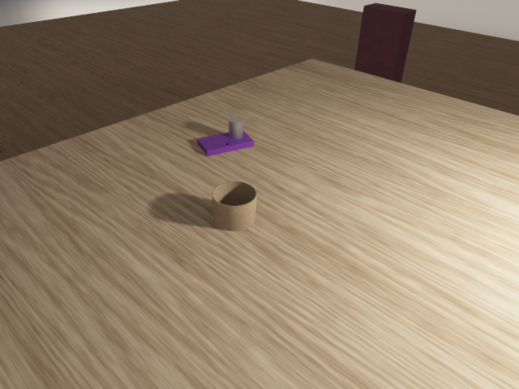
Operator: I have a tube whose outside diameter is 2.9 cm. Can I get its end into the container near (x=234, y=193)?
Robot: yes
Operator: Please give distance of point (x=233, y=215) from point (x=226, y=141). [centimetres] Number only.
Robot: 22.0
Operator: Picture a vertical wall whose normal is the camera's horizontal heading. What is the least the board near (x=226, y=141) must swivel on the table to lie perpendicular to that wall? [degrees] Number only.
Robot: 62
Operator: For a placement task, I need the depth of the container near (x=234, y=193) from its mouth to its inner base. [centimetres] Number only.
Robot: 3.5
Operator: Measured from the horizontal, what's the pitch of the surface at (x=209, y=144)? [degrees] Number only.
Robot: 0
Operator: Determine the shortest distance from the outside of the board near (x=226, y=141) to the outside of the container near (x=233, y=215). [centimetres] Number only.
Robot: 13.9
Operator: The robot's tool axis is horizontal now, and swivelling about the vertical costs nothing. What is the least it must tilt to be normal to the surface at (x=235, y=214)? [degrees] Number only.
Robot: 2
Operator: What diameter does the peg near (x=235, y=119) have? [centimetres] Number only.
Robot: 2.3
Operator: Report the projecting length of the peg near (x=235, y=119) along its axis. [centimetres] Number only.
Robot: 2.9
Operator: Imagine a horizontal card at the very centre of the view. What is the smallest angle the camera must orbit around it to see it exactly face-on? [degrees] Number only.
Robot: 56
